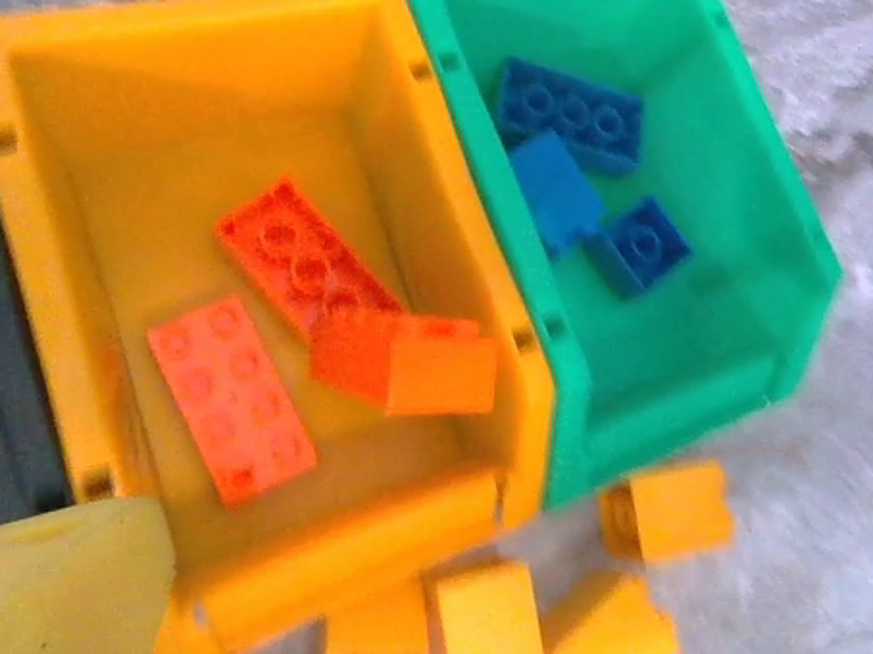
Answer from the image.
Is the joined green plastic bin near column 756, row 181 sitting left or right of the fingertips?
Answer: right
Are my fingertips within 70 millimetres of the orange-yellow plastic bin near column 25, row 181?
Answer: No.
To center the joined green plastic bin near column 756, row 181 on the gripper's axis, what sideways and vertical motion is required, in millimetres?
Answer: 80 to the right and 24 down
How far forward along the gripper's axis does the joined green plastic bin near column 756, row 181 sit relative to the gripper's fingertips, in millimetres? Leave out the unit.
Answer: 200
